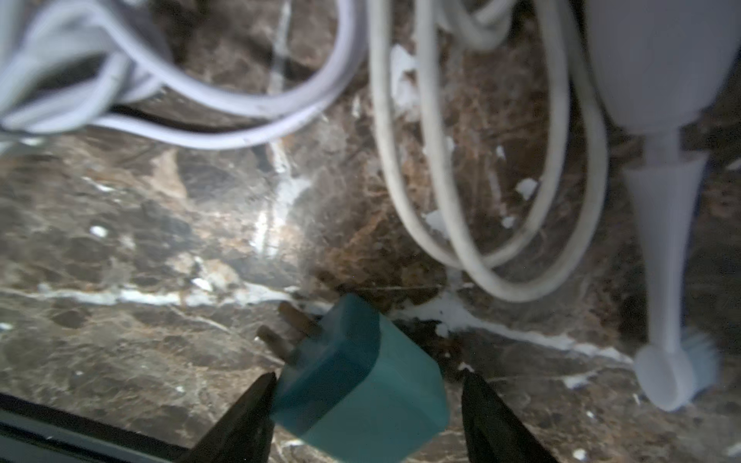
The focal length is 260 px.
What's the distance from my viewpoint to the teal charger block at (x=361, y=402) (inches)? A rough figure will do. about 3 in
